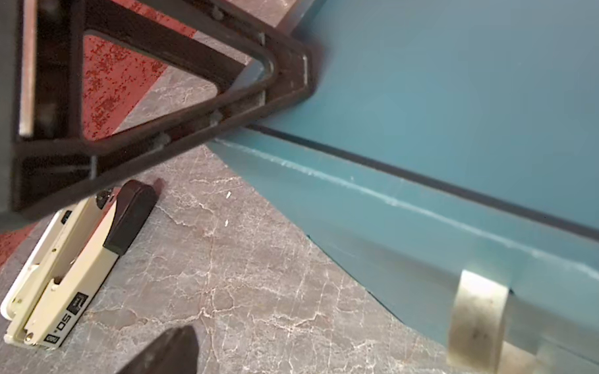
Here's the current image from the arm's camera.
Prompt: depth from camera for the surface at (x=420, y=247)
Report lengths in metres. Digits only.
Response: 0.120

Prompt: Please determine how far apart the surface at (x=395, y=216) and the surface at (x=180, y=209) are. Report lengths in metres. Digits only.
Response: 0.403

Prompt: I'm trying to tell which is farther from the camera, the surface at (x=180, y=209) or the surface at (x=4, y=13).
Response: surface at (x=180, y=209)

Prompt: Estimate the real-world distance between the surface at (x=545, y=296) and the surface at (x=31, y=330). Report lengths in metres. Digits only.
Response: 0.467

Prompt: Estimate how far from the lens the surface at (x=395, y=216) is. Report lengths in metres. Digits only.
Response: 0.112

